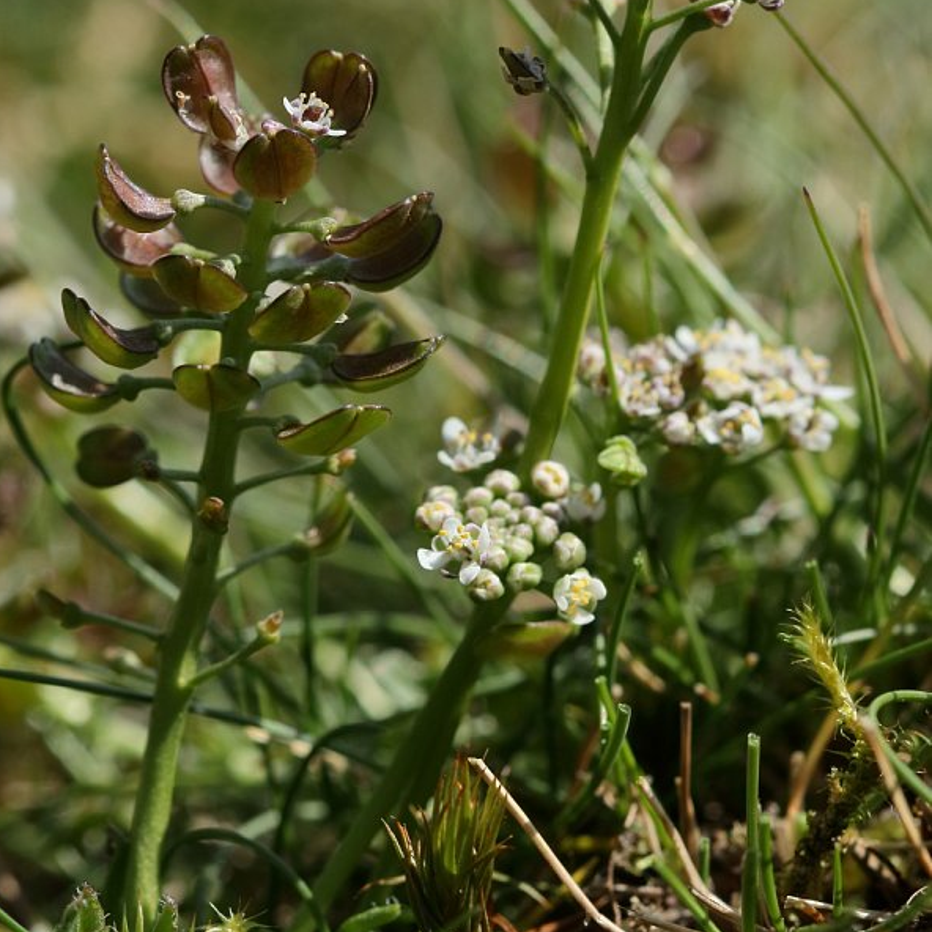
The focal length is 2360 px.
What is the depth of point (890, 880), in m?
0.083
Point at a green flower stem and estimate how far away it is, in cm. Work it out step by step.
Location: (192, 594)
Edge pixels: (134, 918), (265, 202)
Size in the image = √((265 − 134)² + (918 − 202)²) = 728 px
True size ≈ 2.5 cm
Depth = focal length × true size / size in the image = 2360 × 2.5 / 728 = 8.1 cm
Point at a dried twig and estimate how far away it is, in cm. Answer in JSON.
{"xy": [569, 877], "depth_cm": 7.9}
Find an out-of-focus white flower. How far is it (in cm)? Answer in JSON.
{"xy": [720, 388], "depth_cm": 8.5}
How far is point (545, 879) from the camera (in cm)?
8.8
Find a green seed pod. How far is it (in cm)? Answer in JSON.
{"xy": [332, 430], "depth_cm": 7.8}
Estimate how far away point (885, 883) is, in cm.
8.3
